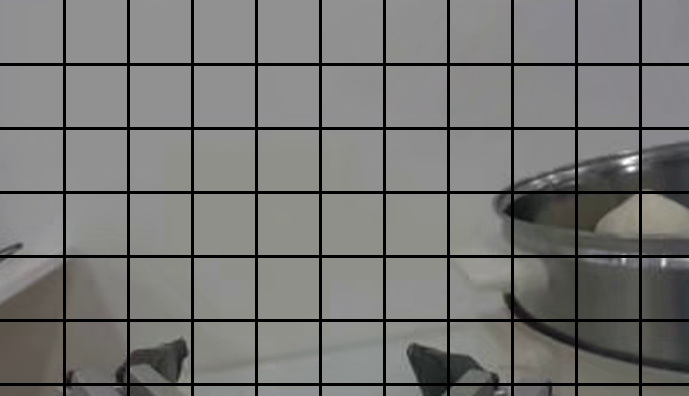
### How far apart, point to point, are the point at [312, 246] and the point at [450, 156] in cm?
20.3 cm.

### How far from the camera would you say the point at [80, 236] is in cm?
72.8 cm.

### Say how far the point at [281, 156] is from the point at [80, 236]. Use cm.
29.3 cm.

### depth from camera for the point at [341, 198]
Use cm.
71.9 cm.

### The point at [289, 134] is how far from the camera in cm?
70.6 cm.

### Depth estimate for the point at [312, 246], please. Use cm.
72.8 cm.

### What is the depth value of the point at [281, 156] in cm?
71.1 cm.

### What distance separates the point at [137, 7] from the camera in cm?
68.2 cm.

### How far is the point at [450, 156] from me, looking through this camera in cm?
70.9 cm.

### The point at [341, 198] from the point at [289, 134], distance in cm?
10.3 cm.

